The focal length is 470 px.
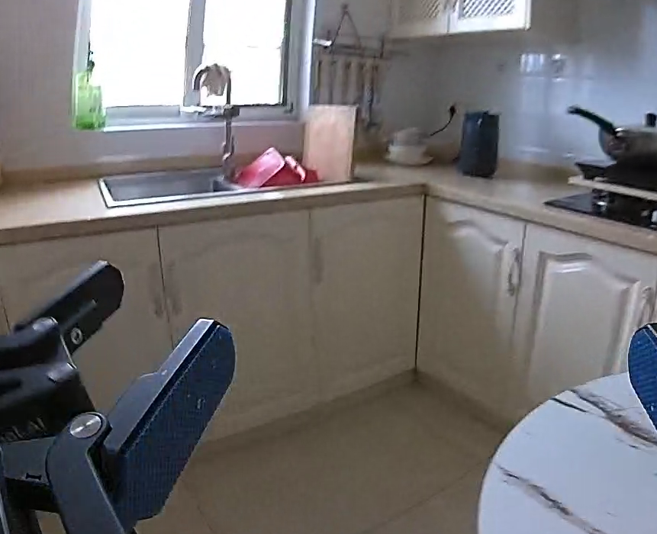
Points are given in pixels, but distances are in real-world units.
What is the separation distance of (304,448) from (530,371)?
742 millimetres

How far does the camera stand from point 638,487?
1.169 feet

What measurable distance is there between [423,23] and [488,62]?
344 millimetres

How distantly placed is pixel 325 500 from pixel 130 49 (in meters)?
1.610

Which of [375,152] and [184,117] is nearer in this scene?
[184,117]

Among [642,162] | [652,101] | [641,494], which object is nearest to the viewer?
[641,494]

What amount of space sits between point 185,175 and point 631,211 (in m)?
1.366

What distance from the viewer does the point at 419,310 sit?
1621 mm

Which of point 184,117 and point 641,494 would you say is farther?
point 184,117

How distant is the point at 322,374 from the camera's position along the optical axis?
1.487 meters

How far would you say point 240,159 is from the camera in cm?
162.0

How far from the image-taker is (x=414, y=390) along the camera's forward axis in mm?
1718

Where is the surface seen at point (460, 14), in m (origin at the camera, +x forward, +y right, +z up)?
(1.482, 0.453, 0.910)

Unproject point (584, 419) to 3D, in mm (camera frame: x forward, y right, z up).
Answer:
(475, 284, -190)

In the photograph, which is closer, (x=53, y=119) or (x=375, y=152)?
(x=53, y=119)

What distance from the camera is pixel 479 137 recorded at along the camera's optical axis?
152.9 centimetres

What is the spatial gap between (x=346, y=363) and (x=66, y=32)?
1.442 meters

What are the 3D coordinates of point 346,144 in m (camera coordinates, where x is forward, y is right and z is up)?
(1.429, 0.050, 0.376)

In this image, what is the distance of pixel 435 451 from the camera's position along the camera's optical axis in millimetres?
1402

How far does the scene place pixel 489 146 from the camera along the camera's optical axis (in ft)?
5.053

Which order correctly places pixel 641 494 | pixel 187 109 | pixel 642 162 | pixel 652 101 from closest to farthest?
pixel 641 494 → pixel 642 162 → pixel 652 101 → pixel 187 109

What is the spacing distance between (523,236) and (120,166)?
1303 millimetres

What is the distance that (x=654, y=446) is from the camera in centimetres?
40.3
